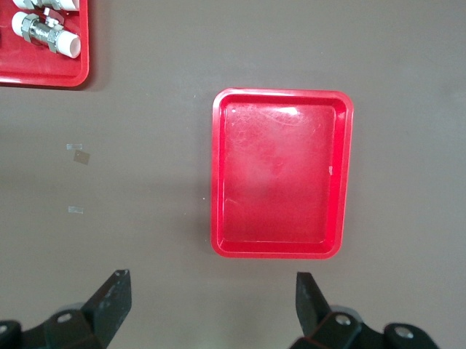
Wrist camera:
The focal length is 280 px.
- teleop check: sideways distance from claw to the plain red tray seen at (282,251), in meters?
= right 0.113
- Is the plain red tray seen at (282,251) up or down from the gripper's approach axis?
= down
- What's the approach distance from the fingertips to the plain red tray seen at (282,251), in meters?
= 0.396
